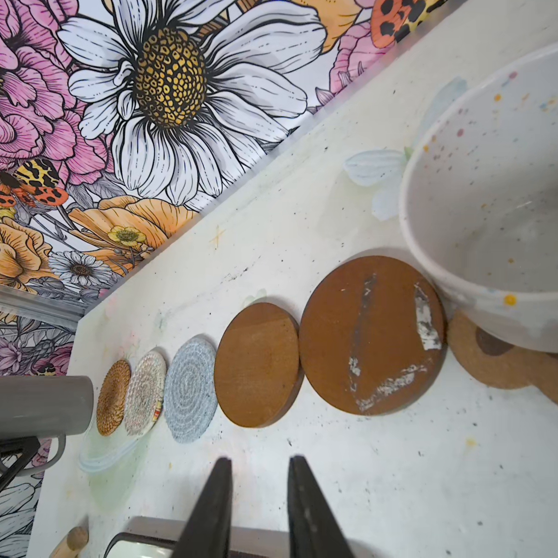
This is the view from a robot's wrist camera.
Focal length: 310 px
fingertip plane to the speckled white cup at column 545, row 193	10.8 cm
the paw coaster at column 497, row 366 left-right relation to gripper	right
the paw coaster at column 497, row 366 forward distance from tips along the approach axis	7.3 cm
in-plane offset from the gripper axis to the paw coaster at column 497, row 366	right 13.3 cm, down 2.2 cm
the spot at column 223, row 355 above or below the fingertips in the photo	above
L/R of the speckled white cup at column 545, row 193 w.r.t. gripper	right
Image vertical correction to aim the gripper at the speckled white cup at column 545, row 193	up
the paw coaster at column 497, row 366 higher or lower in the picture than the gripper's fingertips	higher
